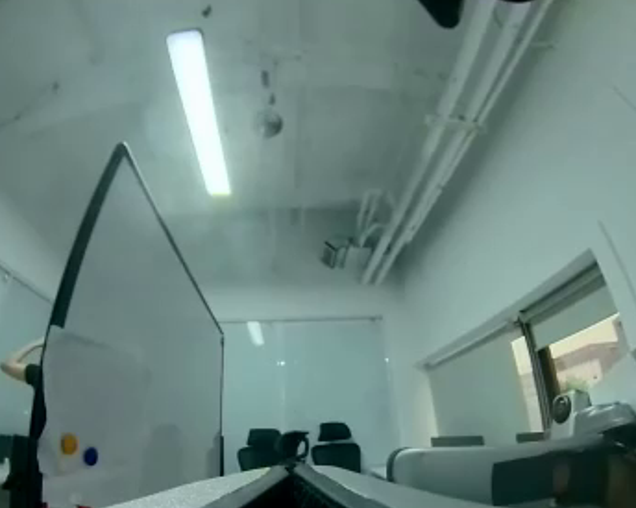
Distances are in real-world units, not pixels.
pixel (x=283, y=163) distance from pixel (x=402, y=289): 2.04 m.
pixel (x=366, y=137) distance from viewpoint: 2.71 m.
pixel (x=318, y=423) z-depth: 2.47 m.
